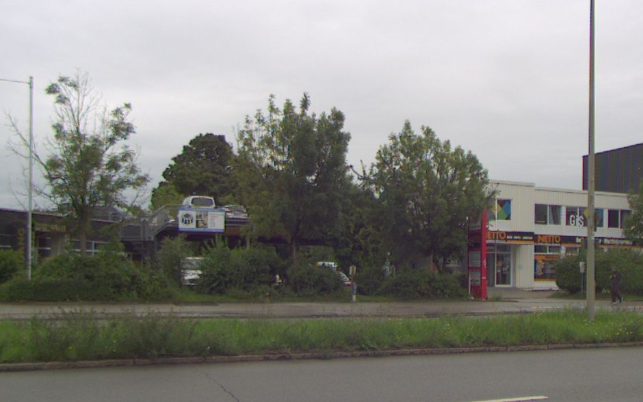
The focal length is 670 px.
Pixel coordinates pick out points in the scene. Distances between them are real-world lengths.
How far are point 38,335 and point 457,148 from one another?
88.6 ft

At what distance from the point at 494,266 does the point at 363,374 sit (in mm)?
45003

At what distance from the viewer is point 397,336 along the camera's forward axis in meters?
11.1

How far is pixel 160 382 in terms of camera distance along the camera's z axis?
831 centimetres

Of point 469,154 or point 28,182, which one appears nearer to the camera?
point 28,182

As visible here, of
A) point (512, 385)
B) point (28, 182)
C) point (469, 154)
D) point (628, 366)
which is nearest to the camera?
point (512, 385)

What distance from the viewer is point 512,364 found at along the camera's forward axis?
10040 mm

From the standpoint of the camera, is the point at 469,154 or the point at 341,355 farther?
the point at 469,154

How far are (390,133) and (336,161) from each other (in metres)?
5.30

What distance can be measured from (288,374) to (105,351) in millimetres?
2553

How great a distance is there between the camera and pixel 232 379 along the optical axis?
860cm

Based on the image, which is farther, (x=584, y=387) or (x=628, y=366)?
(x=628, y=366)

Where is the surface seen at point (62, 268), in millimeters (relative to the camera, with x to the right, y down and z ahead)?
(-9769, 2483, 25960)

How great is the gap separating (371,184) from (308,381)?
22883 mm

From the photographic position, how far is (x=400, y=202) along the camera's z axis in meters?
32.0

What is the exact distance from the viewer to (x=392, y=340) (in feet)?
36.0

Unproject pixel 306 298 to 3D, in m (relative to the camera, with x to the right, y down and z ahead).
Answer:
(-0.62, 4.05, 28.80)

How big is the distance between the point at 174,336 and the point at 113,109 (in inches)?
845

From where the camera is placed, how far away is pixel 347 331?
35.3 feet

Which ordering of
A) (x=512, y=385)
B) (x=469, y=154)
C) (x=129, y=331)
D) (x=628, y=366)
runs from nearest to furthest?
(x=512, y=385), (x=129, y=331), (x=628, y=366), (x=469, y=154)

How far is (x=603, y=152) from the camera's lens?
6186 centimetres

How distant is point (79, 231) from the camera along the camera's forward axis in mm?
27004

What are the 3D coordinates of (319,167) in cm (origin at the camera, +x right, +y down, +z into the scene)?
(-5, -143, 3039)
